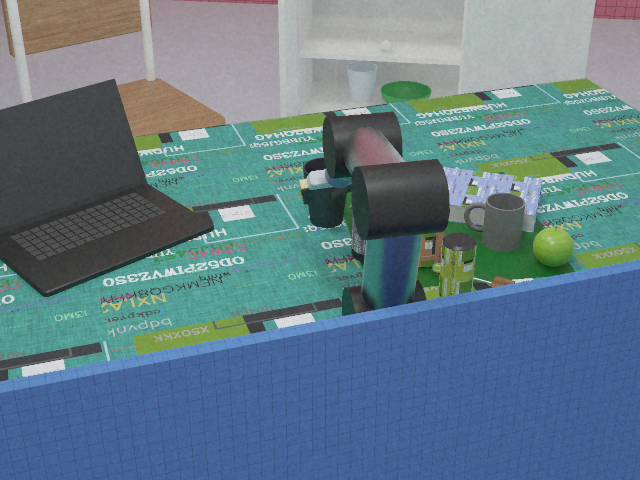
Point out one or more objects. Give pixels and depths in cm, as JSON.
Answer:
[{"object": "can", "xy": [457, 264], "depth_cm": 150.3}]

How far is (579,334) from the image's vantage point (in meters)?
1.257

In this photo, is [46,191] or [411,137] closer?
[46,191]

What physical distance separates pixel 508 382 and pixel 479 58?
4.548 feet

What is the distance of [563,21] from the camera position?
2531 mm

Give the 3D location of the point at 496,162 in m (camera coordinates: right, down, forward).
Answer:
(0.372, -0.163, 2.060)

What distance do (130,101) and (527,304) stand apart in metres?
1.801

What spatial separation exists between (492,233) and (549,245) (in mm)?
113

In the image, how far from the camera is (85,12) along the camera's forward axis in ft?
8.837

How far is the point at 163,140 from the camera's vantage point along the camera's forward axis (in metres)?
2.159

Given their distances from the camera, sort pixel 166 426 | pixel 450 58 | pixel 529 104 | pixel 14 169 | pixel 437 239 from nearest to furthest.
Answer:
pixel 166 426 → pixel 437 239 → pixel 14 169 → pixel 529 104 → pixel 450 58

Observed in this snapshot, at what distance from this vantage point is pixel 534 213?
5.872 feet

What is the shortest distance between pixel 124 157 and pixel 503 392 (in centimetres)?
97.4

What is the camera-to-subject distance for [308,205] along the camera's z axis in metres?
1.816

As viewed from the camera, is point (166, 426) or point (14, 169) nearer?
point (166, 426)

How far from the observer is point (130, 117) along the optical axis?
8.703 ft

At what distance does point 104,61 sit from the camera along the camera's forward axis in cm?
438.2

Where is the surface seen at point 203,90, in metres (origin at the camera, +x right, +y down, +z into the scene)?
(-0.486, -0.624, 4.075)
